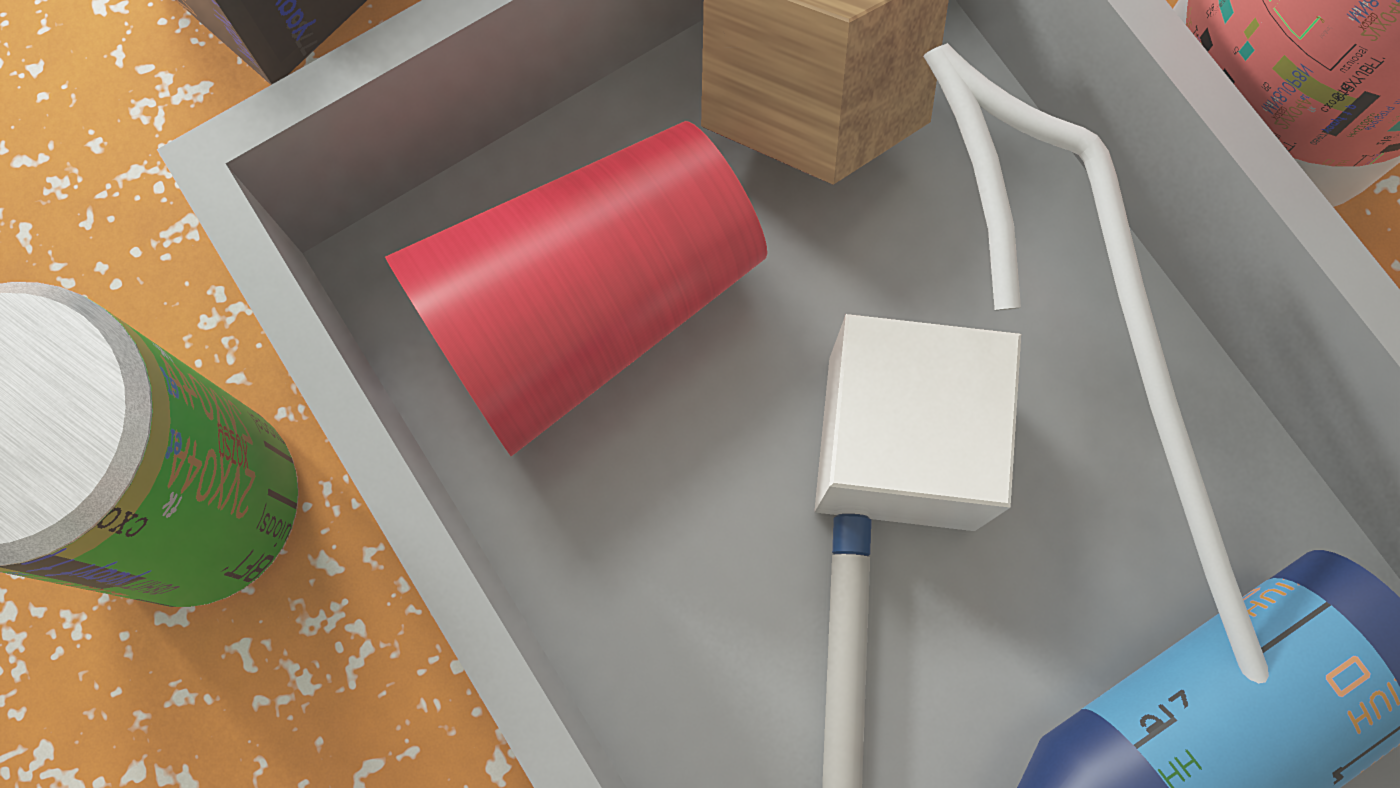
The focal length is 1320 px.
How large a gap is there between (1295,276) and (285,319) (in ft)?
0.91

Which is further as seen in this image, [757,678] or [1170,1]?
[1170,1]

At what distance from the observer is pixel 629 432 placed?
41.5 cm

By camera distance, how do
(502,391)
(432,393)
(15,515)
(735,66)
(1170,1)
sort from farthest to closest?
(1170,1)
(432,393)
(735,66)
(502,391)
(15,515)

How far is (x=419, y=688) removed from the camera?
39.9cm

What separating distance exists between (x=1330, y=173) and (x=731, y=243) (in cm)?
18.7

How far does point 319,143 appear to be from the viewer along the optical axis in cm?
37.8

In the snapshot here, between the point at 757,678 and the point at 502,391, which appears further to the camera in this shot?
the point at 757,678

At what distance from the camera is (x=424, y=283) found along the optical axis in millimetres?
357

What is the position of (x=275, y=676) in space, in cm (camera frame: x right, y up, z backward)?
(-12.9, -8.6, -40.0)

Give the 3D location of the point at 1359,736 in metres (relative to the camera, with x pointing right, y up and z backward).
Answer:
(0.173, -0.090, -0.345)

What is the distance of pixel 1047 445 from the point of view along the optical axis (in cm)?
41.4

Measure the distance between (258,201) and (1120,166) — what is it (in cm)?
26.4

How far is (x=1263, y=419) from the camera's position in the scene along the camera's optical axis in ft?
1.37

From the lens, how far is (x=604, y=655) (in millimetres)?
399

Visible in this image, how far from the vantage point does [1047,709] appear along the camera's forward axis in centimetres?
39.5

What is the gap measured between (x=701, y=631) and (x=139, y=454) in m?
0.17
